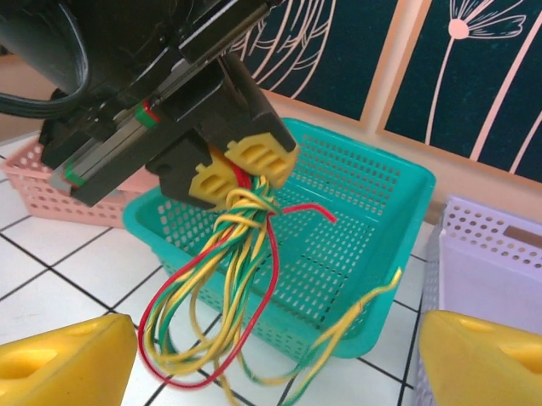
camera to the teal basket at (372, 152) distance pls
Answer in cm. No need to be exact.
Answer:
About 51 cm from the camera.
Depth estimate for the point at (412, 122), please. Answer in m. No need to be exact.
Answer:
About 0.54 m from the camera.
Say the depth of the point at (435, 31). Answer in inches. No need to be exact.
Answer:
The depth is 18 in.
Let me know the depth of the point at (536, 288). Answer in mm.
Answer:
467 mm.
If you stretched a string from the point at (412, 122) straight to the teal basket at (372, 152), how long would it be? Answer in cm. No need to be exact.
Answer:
About 9 cm.
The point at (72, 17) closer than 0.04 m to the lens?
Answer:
No.
